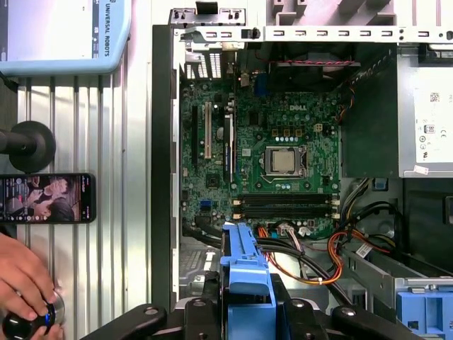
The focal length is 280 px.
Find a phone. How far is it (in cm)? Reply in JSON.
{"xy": [46, 198], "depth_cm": 43.9}
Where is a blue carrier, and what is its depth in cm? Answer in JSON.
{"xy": [244, 262], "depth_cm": 13.2}
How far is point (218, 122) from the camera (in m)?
0.432
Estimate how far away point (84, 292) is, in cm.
44.9
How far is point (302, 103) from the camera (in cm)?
43.7
